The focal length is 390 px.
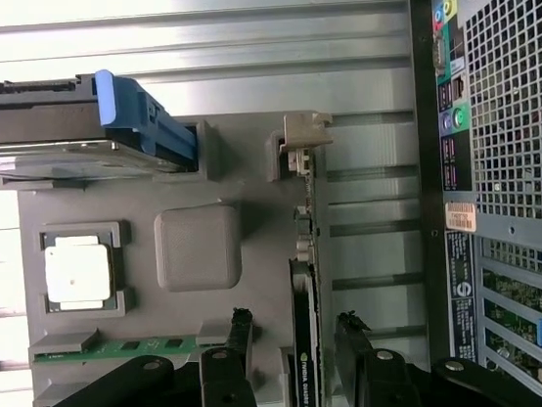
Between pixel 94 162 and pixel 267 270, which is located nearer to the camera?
pixel 94 162

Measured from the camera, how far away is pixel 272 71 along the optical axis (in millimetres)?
277

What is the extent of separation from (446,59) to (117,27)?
0.746ft

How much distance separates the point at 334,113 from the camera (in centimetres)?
27.8

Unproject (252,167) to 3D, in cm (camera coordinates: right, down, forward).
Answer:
(-1.3, -2.5, 27.4)

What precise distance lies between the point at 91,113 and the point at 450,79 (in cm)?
21.3

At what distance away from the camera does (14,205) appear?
28.0cm

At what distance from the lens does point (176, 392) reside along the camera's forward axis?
9.3 cm

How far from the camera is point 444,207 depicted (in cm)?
26.1

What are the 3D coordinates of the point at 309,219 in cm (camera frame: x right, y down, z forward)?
(2.0, 0.9, 20.3)

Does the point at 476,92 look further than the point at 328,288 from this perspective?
No

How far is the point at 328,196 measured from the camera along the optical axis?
0.28m

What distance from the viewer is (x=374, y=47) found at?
0.28 meters

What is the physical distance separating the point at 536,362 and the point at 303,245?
5.46 inches

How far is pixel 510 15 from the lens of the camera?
0.18 meters

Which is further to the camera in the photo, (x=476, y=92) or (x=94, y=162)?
(x=476, y=92)
